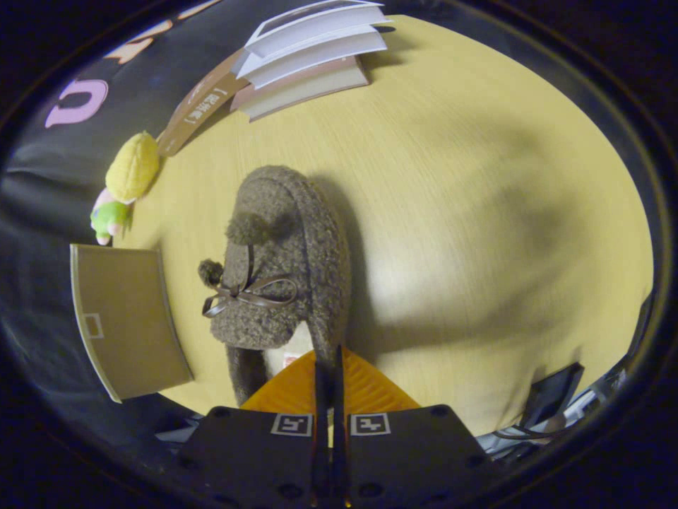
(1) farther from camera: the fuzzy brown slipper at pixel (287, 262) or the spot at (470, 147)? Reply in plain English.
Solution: Of the fuzzy brown slipper at pixel (287, 262) and the spot at (470, 147), the one farther from the camera is the spot at (470, 147).
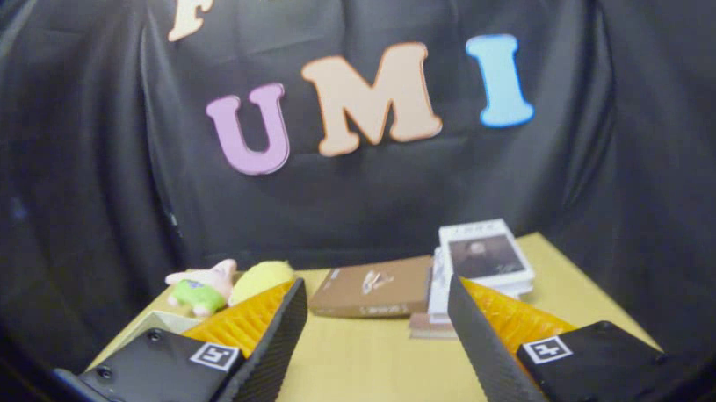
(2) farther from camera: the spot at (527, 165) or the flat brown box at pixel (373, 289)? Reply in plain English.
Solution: Of the spot at (527, 165) and the flat brown box at pixel (373, 289), the one farther from the camera is the spot at (527, 165).
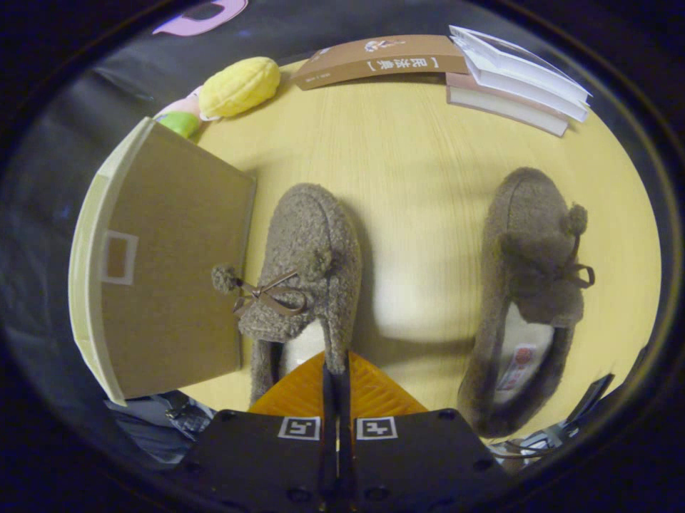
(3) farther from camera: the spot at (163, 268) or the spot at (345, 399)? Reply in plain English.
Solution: Of the spot at (163, 268) and the spot at (345, 399), the one farther from the camera is the spot at (163, 268).
